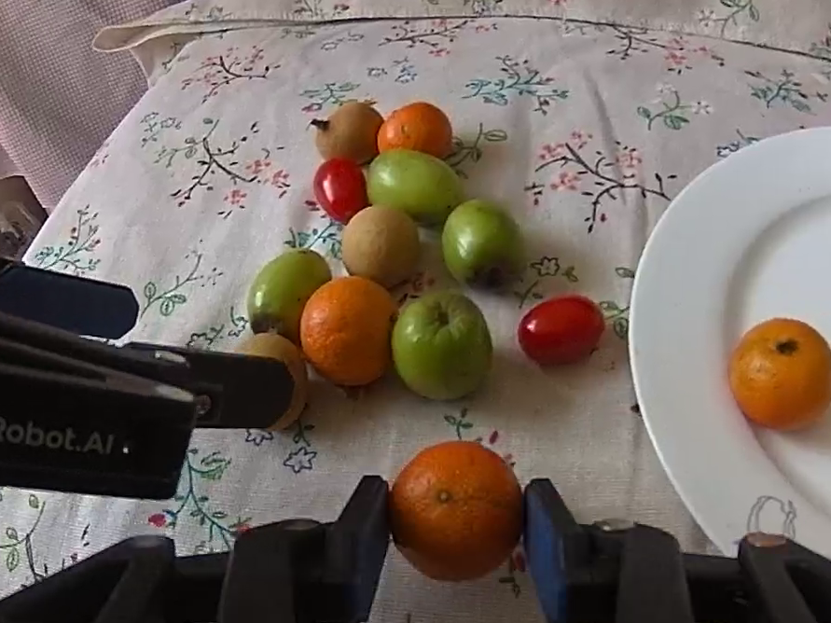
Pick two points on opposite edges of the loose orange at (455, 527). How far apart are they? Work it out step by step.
True span ≈ 2.9 cm
Edges: (455, 440), (455, 581)
Apparent span = 581 − 440 = 141 px
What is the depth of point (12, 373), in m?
0.095
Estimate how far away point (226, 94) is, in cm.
34.2
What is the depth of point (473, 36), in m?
0.352
